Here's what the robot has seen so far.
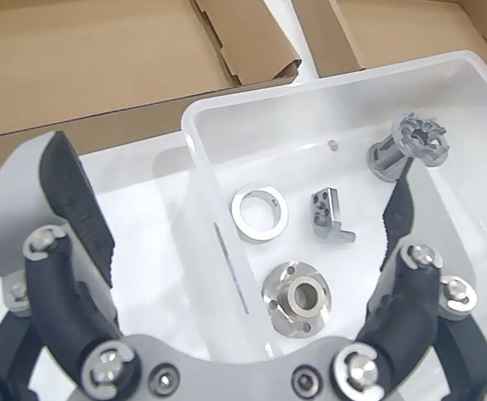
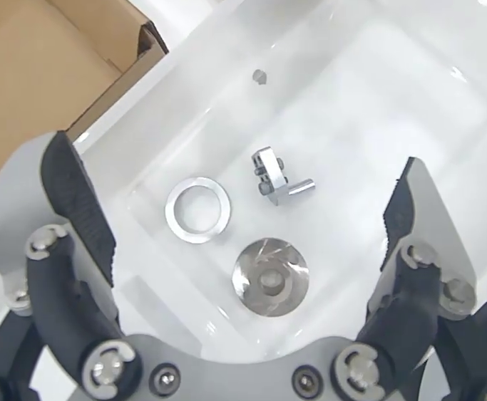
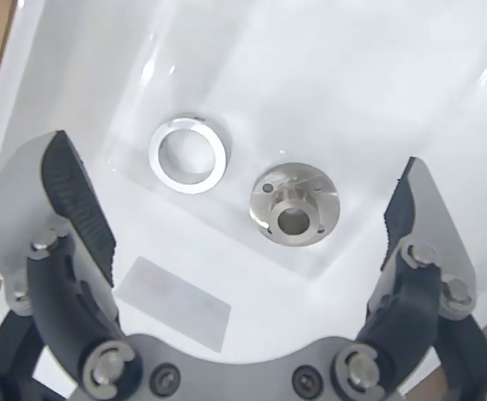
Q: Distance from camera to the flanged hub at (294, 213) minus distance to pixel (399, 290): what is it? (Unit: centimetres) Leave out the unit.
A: 12.3
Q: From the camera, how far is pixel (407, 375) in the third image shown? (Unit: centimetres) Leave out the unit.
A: 7.2
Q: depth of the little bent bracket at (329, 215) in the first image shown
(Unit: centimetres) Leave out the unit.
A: 30.1
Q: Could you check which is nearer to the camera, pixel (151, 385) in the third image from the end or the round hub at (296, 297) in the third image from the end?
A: pixel (151, 385) in the third image from the end
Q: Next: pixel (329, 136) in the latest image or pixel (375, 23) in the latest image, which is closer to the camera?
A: pixel (375, 23) in the latest image
